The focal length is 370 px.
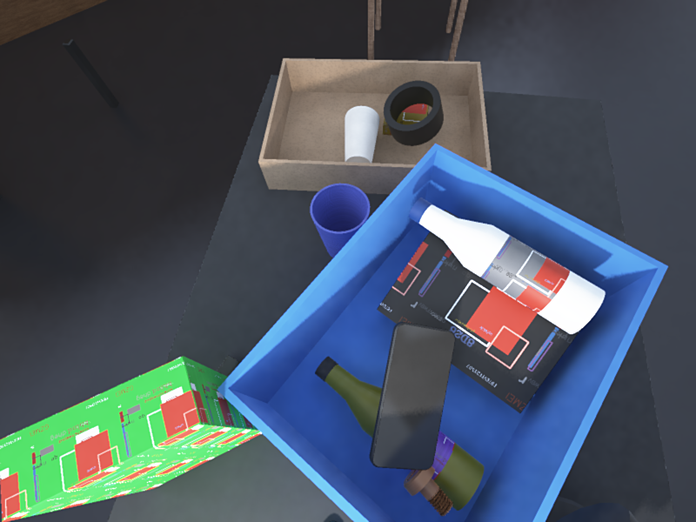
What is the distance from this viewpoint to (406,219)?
22.60 inches

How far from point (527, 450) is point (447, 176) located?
352 mm

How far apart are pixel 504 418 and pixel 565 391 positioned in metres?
0.107

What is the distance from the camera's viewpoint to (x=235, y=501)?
0.475 m

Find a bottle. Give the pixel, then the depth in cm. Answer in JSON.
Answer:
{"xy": [514, 268], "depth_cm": 41.8}

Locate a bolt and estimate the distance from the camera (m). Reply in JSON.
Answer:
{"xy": [428, 490], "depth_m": 0.403}

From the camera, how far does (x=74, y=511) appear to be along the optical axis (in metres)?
1.108

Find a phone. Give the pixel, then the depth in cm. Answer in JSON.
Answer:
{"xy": [412, 397], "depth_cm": 39.5}

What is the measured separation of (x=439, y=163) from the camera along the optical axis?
0.512m

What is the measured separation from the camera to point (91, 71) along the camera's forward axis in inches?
66.16

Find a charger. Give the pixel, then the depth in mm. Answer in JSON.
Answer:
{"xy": [228, 365], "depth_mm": 535}

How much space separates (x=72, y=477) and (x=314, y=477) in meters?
0.194

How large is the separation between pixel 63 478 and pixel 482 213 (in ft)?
1.761

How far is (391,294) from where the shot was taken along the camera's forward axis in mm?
514

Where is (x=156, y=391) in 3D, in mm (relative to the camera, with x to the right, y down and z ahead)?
(-165, 113, 320)

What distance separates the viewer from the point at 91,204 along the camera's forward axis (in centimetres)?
160.2

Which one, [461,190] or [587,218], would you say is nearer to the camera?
[461,190]

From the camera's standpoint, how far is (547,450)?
14.67 inches

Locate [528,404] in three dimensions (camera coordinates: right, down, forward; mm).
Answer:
(246, 196, 507)

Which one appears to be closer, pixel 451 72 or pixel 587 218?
pixel 587 218

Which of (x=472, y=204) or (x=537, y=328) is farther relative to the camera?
(x=472, y=204)
